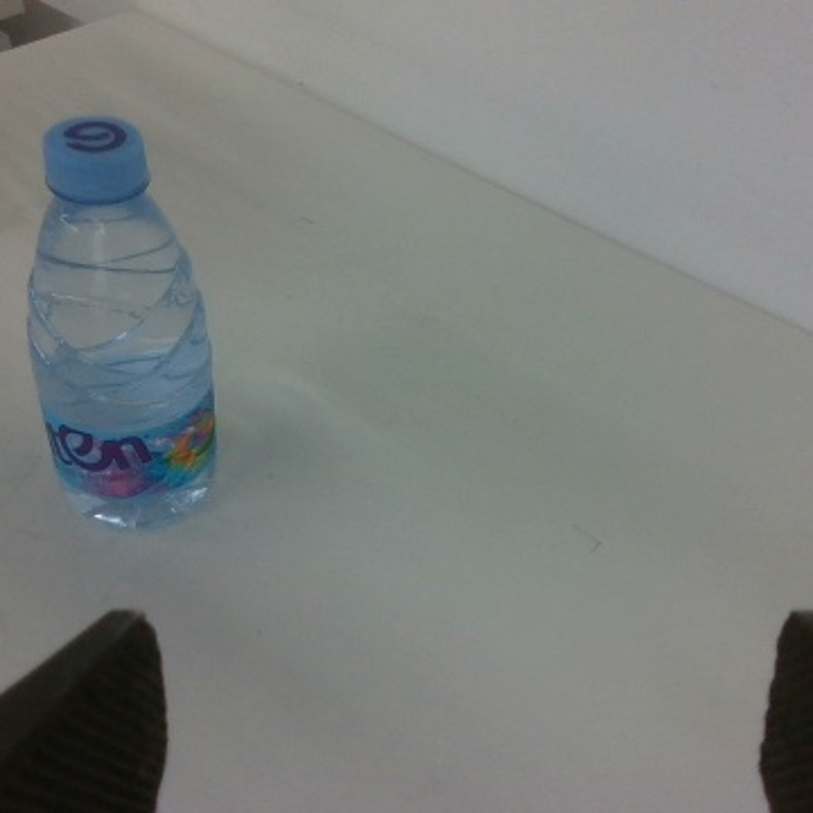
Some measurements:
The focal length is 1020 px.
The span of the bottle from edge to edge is 6.2 cm.
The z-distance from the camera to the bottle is 35.7 cm.
